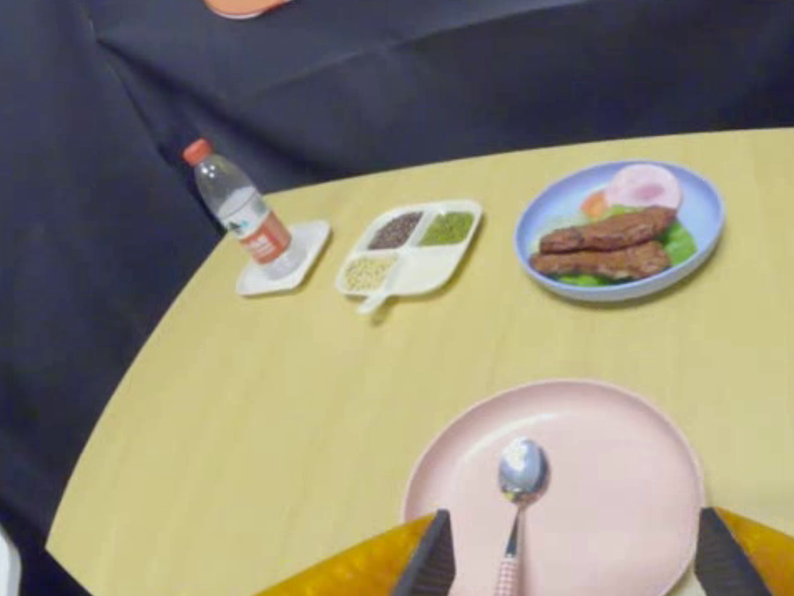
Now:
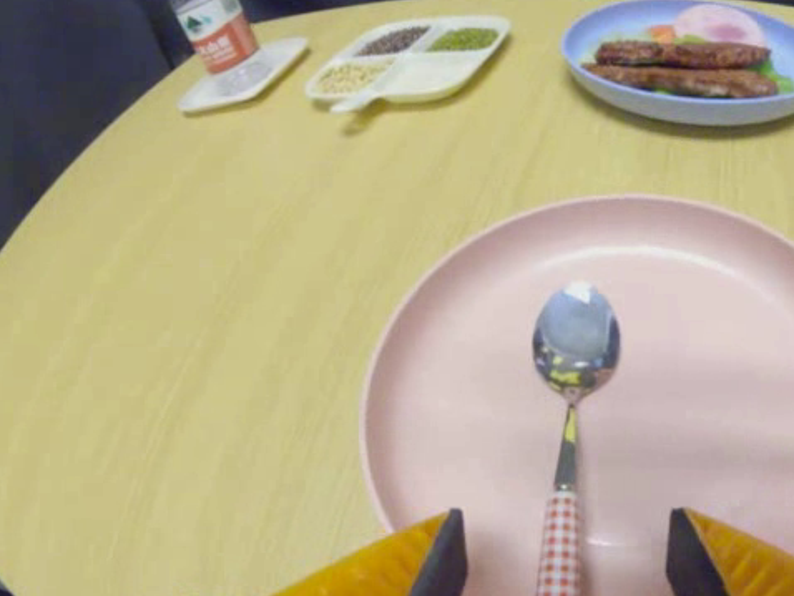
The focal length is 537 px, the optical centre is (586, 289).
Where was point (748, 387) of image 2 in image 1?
[626, 498]
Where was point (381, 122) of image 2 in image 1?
[395, 313]
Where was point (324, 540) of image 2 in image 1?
hidden
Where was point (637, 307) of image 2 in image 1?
[562, 449]
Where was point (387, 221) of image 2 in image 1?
[411, 397]
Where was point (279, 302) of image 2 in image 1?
[351, 456]
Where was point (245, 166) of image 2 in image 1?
[304, 349]
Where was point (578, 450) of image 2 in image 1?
[522, 533]
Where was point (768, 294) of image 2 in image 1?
[644, 435]
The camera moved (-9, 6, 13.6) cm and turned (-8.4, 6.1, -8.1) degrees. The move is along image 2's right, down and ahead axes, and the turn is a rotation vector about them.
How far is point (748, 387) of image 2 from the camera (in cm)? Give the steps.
Match in image 1: (626, 498)
Lens distortion: too large to triangulate
Estimated depth ≈ 19.9 cm
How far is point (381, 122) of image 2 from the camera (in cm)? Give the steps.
Match in image 1: (395, 313)
Lens distortion: too large to triangulate
Estimated depth ≈ 35.0 cm
